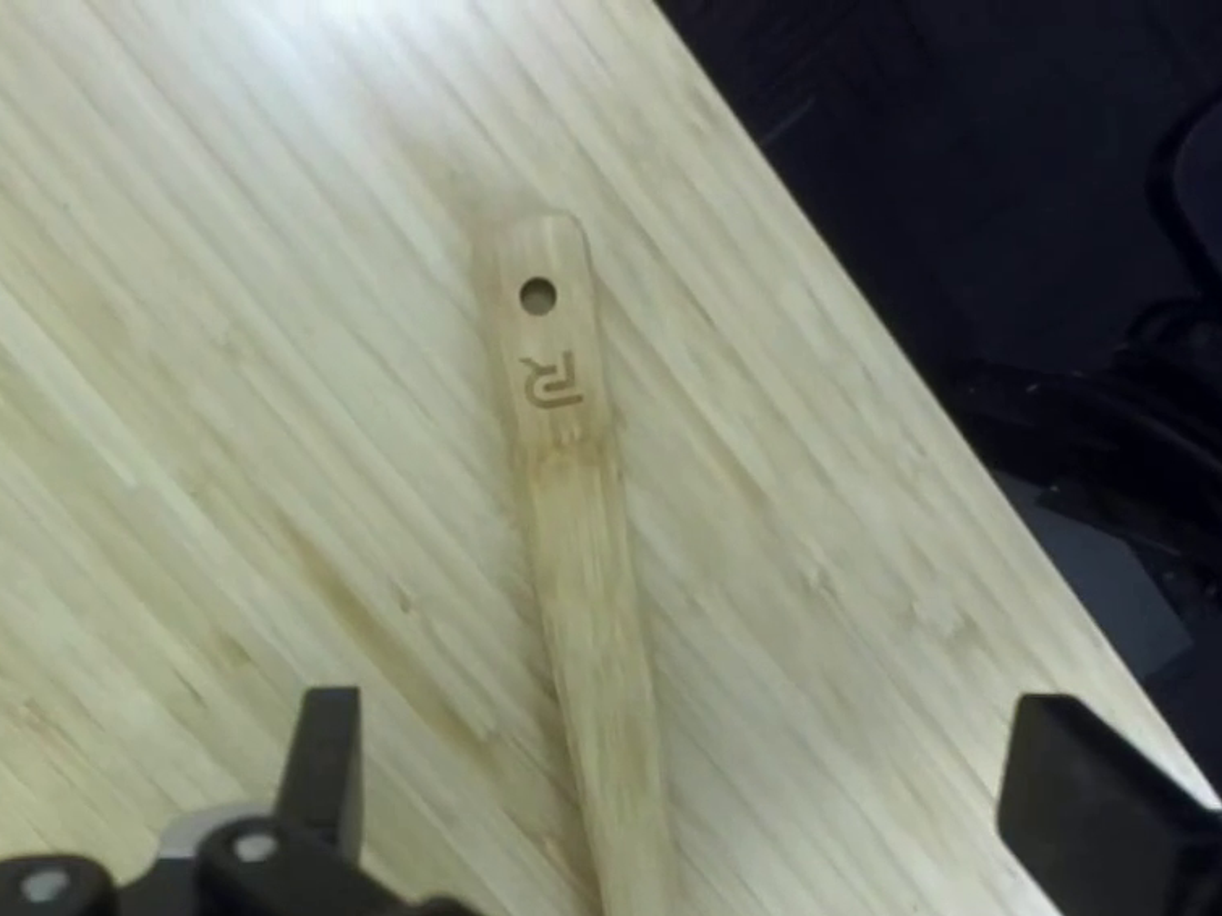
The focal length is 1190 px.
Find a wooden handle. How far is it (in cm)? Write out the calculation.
Position in the image: (539, 309)
Opposite edges: (541, 614), (638, 598)
Span in the image = √((638 − 541)² + (614 − 598)²) = 98 px
Physical span ≈ 2.2 cm
Distance = focal length × physical span / span in the image = 1190 × 2.2 / 98 = 26.7 cm
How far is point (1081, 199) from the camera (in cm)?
105.8
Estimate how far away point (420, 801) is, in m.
0.290
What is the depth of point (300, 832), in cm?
11.9
